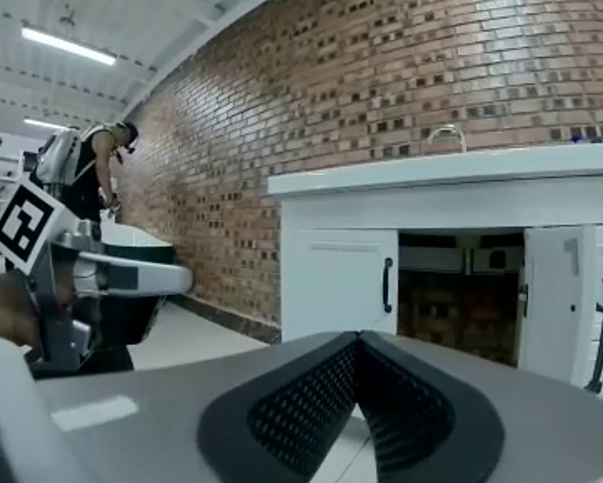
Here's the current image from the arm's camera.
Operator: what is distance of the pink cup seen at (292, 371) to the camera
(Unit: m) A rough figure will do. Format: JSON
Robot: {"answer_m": null}
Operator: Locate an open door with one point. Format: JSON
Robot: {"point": [565, 305]}
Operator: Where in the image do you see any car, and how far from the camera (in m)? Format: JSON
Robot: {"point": null, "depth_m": null}
